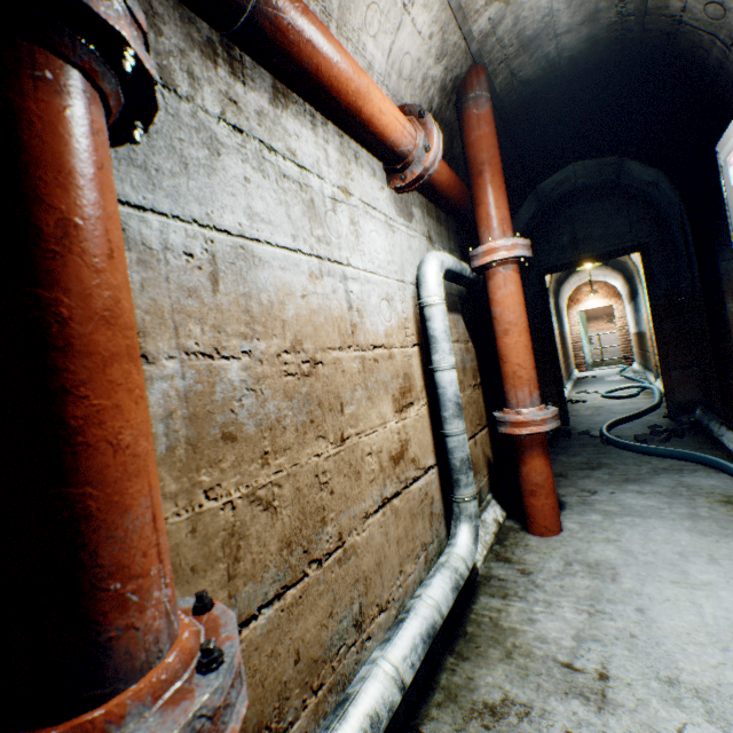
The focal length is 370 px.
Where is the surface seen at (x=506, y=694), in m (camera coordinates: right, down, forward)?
(0.48, 1.12, 1.25)

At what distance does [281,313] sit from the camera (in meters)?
1.13

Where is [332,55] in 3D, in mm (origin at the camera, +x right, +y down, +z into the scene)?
(-112, -1032, 1217)

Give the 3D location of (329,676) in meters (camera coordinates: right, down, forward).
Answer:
(-0.11, 0.92, 1.08)

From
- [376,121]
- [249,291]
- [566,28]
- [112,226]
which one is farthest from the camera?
[566,28]

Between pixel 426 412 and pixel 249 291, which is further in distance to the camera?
pixel 426 412

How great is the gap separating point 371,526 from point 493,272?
1.69 meters

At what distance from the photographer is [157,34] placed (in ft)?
2.97

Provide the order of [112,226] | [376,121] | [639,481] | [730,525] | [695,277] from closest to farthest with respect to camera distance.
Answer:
1. [112,226]
2. [376,121]
3. [730,525]
4. [639,481]
5. [695,277]

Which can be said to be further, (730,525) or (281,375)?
(730,525)

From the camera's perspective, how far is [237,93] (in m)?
1.10

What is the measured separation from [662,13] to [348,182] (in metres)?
2.16

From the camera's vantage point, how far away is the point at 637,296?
8.38 metres

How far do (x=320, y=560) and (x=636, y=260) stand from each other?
27.3 feet

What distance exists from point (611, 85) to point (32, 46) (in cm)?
364

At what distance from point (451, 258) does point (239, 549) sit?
1.82m

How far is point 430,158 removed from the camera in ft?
5.82

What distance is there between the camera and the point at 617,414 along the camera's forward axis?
5.31 meters

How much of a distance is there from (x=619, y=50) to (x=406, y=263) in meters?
2.17

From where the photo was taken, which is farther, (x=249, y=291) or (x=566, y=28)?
(x=566, y=28)

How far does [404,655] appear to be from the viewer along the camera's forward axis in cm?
116

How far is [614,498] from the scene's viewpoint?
8.55ft

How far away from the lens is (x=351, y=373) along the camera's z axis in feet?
4.58
